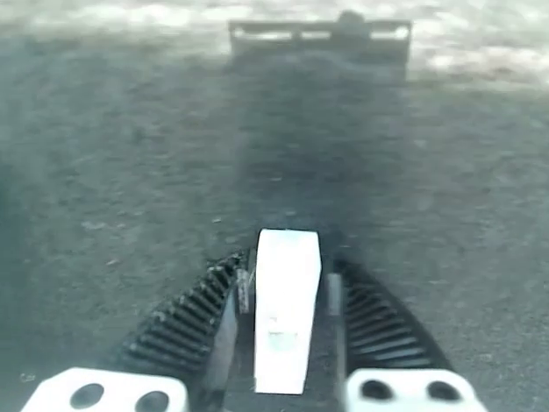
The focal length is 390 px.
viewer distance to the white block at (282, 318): 114 mm.
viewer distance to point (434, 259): 117 mm.
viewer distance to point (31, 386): 166 mm.
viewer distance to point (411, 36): 82 mm.
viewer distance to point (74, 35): 86 mm.
